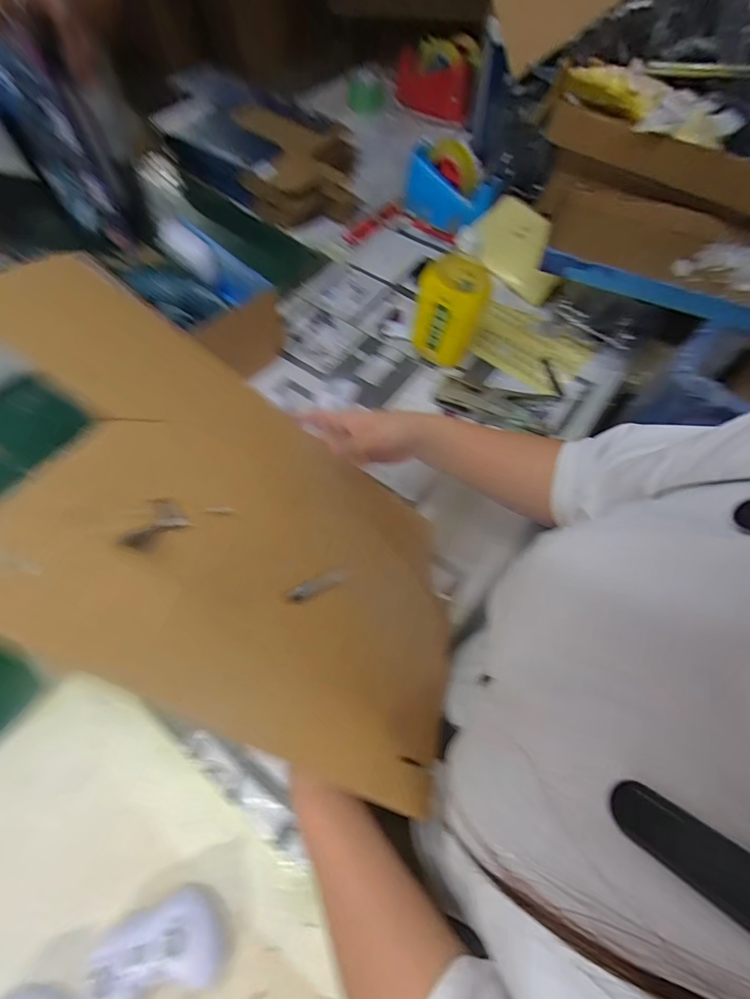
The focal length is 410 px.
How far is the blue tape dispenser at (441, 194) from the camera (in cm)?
79.6
